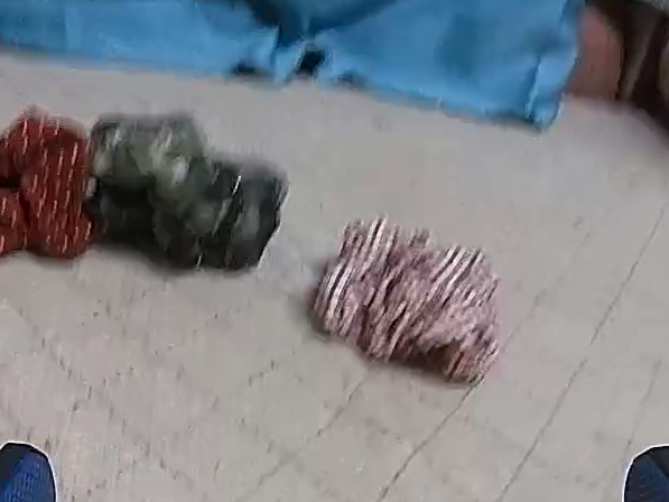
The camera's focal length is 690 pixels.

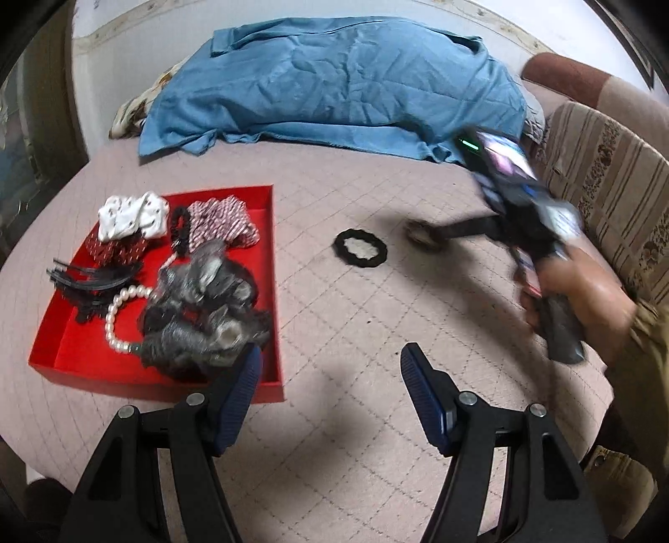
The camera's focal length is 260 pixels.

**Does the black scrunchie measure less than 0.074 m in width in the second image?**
yes

